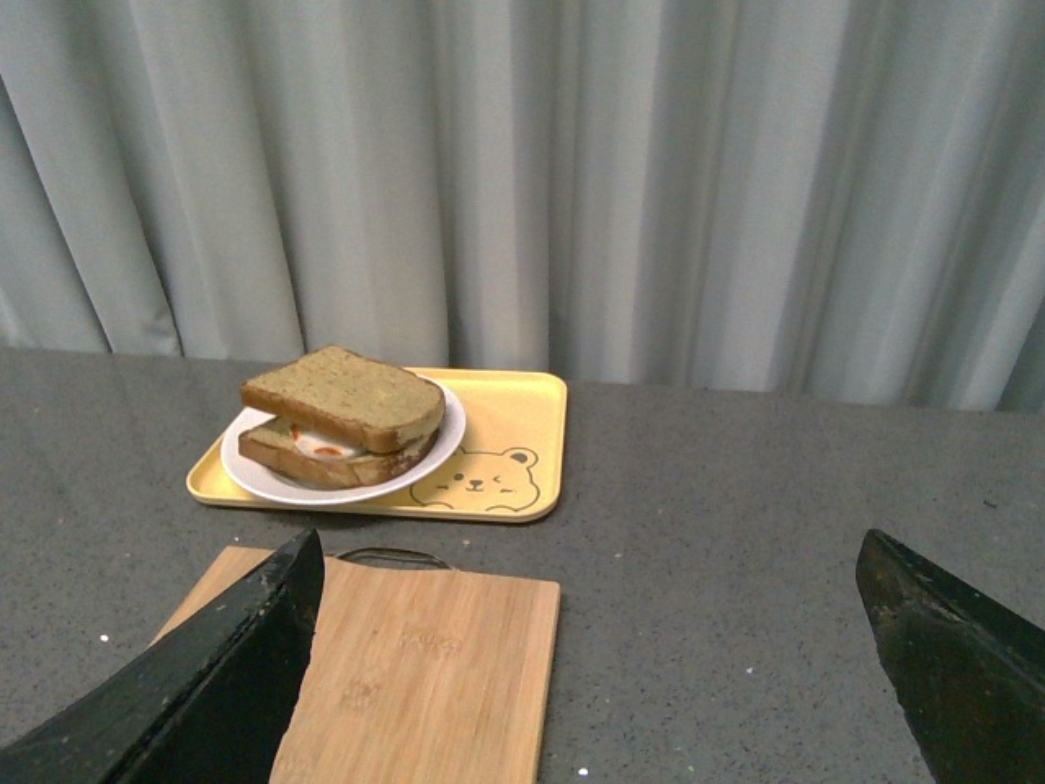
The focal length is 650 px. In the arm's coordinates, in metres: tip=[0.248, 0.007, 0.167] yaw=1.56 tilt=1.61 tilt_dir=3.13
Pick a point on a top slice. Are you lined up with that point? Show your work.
Top slice: at (368, 404)
Spot straight below the gripper: below the picture
Gap right in the picture ≈ -0.139 m
Gap up in the picture ≈ 0.381 m
Picture right, in the arm's axes = (cos(yaw), sin(yaw)) = (cos(1.56), sin(1.56)) = (0.011, 1.000)
Picture up, in the arm's axes = (-sin(yaw), cos(yaw)) = (-1.000, 0.011)
Move = gap right × picture right + gap up × picture up = -0.139 × (0.011, 1.000) + 0.381 × (-1.000, 0.011) = (-0.383, -0.135) m
New position = tip + move = (0.248, 0.007) + (-0.383, -0.135) = (-0.135, -0.128) m
Distance to move = √((-0.383)² + (-0.135)²) = 0.406 m
Lined up (within 0.02 m)? 0.406 ≥ 0.02, so no
